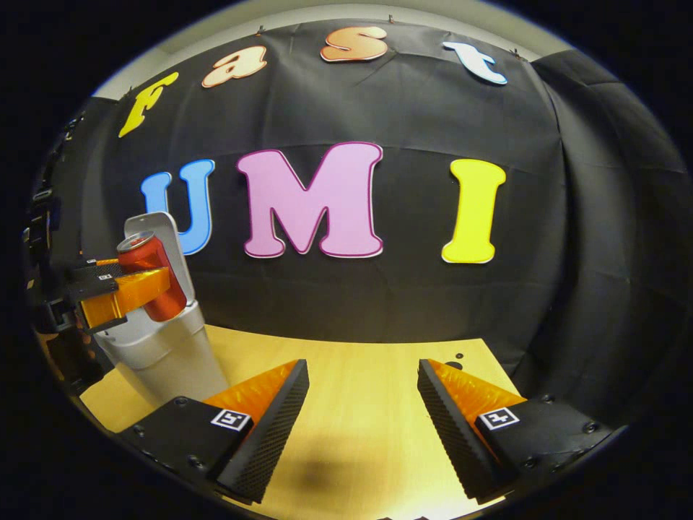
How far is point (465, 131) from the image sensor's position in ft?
1.479

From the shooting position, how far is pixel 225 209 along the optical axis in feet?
1.764

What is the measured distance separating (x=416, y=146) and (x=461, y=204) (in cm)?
19.6

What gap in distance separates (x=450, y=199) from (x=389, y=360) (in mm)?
520

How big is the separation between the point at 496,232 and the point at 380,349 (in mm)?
515

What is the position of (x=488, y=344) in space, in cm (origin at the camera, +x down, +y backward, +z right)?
(34.6, -66.5, 51.1)

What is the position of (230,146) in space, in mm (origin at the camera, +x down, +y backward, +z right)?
(-340, -481, -307)

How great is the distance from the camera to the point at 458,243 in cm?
55.0

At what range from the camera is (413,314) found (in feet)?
2.082

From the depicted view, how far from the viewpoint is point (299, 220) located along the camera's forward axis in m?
0.540

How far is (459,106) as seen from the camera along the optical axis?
16.88 inches

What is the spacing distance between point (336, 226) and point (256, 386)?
1.555ft

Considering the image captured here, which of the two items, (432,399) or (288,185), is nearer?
(432,399)

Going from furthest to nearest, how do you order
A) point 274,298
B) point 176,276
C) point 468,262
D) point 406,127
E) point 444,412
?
point 274,298
point 468,262
point 406,127
point 176,276
point 444,412

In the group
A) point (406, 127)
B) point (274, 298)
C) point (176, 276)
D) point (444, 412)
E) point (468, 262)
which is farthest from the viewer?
point (274, 298)

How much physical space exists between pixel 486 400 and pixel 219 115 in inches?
31.05

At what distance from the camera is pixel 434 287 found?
59.8cm

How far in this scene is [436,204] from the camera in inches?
20.39

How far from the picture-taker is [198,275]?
0.623 m

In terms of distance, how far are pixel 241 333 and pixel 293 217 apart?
1.619 ft

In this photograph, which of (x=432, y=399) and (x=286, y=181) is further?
(x=286, y=181)

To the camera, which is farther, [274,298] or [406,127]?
[274,298]

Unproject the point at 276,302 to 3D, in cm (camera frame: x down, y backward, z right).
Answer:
(14.3, -64.8, -20.7)
